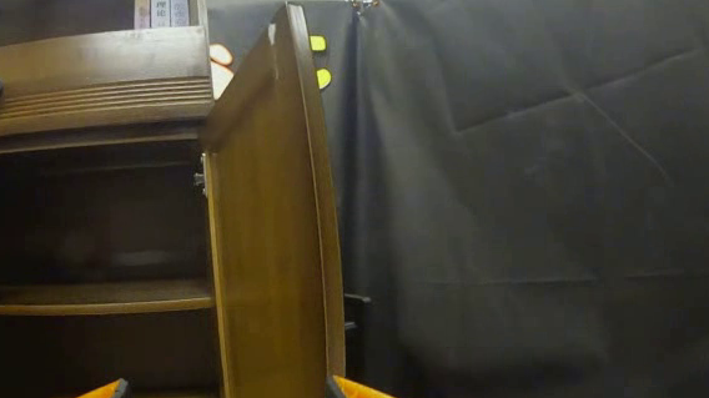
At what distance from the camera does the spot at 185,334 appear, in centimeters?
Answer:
74.0 cm
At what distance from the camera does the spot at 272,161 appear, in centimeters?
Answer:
25.3 cm
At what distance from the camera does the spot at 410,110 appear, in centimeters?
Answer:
109.8 cm
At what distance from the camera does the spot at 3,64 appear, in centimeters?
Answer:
33.3 cm
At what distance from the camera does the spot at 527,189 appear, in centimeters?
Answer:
80.3 cm
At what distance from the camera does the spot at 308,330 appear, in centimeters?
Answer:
21.1 cm
